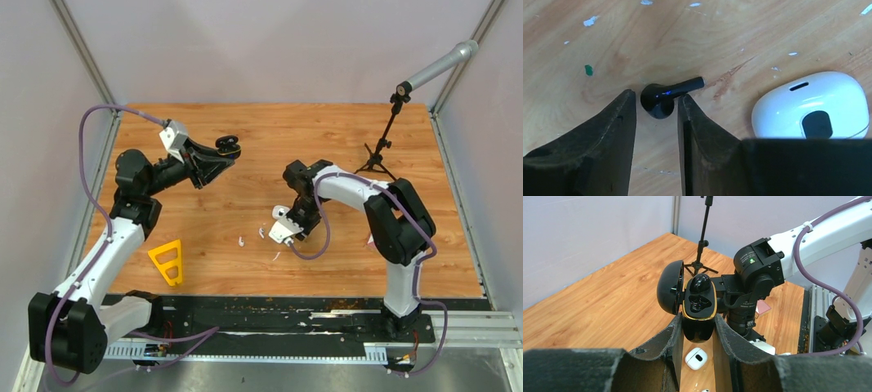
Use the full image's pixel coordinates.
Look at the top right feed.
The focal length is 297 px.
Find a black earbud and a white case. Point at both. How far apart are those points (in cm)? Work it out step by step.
Black earbud: at (668, 95), depth ~ 14.4 cm
White case: at (811, 105), depth ~ 13.1 cm
Gap in the image plane ~ 6.4 cm
Depth gap = 14.4 - 13.1 = 1.3 cm
Distance = sqrt(gap in the image plane**2 + depth gap**2) = sqrt(6.4**2 + 1.3**2) = 6.5 cm
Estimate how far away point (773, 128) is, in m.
0.138
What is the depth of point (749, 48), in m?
0.140
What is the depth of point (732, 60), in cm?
14.3
